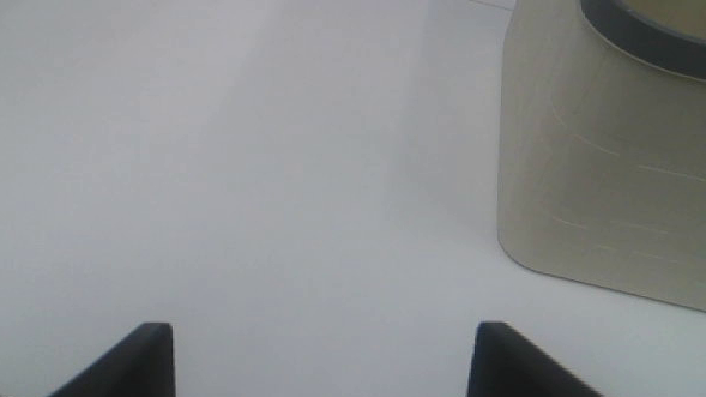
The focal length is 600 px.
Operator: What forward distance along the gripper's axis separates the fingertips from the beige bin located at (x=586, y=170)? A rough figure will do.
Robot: 230 mm
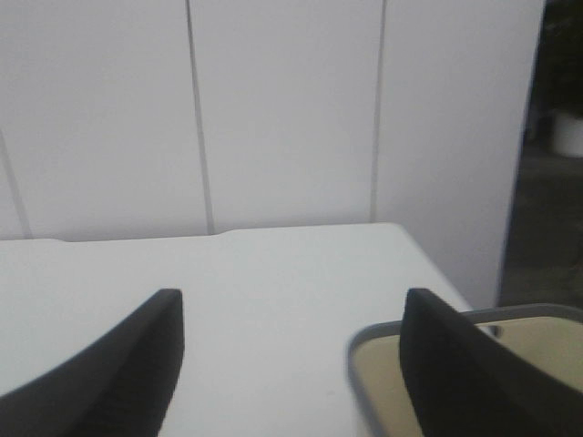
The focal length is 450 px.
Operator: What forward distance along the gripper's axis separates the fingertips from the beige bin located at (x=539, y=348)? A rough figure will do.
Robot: 269 mm
